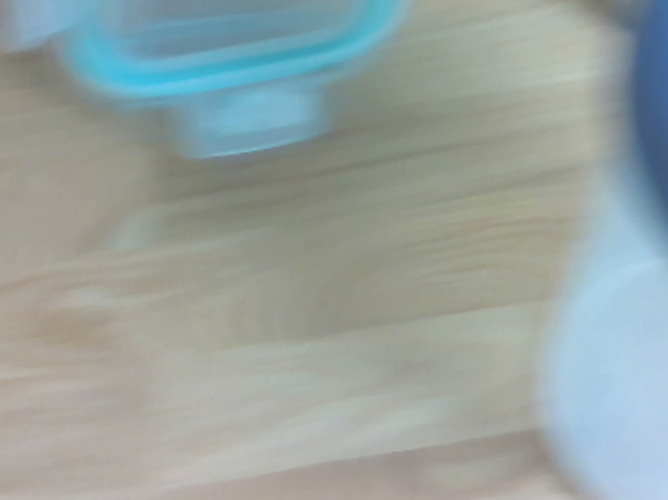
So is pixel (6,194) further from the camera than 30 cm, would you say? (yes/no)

Yes

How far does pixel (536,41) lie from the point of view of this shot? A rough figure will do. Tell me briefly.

Somewhere near 47 cm.

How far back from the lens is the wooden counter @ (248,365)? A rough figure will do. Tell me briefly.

That's 42 cm.

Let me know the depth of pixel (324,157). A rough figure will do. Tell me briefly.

46 cm, roughly.

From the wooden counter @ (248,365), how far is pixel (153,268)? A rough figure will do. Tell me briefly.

About 6 cm, straight-line.

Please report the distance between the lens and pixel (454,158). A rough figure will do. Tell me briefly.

Estimated at 45 cm.

